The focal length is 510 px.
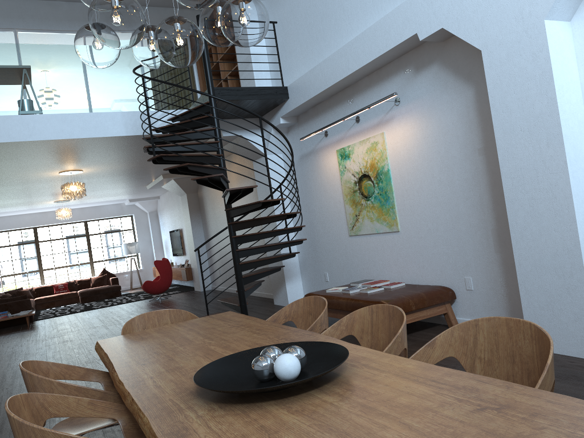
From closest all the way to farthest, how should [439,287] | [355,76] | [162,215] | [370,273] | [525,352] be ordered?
[525,352]
[439,287]
[355,76]
[370,273]
[162,215]

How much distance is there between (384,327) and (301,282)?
5.84 meters

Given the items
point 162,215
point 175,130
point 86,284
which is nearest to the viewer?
point 175,130

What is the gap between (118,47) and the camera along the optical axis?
2.17m

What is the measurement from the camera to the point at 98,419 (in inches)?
107

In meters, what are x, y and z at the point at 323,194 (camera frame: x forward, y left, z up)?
(7.48, -0.47, 0.36)

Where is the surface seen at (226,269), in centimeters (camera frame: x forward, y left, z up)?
(1189, 154, -119)

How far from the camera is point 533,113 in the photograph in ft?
12.8

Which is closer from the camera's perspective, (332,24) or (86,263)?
(332,24)

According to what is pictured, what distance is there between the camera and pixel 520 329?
1938mm

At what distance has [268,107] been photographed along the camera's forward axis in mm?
7762

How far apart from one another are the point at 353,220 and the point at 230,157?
4594mm

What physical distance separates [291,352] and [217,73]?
9.47m

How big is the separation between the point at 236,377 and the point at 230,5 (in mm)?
1649

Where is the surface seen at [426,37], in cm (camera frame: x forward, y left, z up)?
(482, -128, 173)

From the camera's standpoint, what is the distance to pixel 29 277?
54.1 feet

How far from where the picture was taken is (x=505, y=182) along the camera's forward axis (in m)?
4.23

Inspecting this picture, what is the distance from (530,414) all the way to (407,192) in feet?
15.2

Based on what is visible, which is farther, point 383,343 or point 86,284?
point 86,284

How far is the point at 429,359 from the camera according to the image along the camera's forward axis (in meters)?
2.14

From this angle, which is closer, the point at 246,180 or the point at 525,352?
the point at 525,352

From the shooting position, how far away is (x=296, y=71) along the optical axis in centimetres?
772

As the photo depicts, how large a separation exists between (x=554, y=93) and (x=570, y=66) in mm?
292
